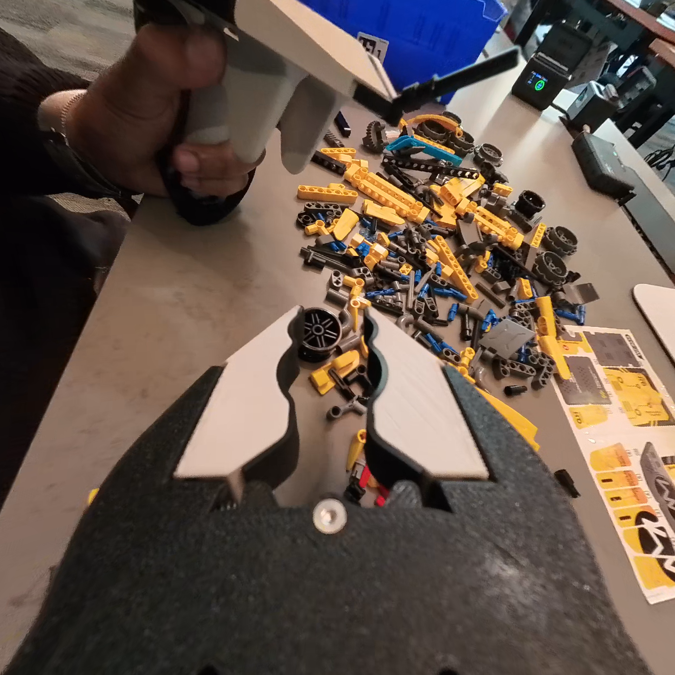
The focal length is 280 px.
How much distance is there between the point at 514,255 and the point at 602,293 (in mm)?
115

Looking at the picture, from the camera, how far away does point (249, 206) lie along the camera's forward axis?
23.3cm

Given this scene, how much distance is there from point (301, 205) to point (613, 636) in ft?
0.896

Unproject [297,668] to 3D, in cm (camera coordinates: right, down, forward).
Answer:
(-0.5, 4.3, 3.7)

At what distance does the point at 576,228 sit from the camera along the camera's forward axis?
35.6 cm

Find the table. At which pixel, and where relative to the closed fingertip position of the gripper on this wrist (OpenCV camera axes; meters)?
[175, 292], offset (-0.105, -0.015, 0.031)

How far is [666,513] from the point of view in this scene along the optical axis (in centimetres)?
19.9

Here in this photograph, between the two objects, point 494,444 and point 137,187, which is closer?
point 494,444

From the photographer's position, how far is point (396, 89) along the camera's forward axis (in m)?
0.401

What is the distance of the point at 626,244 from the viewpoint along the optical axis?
36.9 centimetres

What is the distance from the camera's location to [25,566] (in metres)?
0.113

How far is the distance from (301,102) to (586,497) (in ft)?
0.974

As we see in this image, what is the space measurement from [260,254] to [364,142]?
0.202m

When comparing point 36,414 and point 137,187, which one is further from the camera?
point 137,187

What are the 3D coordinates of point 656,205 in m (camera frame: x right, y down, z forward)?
(0.516, -0.213, 0.457)

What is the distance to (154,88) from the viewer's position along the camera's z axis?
140mm

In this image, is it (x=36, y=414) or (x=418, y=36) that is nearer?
(x=36, y=414)

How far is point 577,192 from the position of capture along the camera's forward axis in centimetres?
40.4
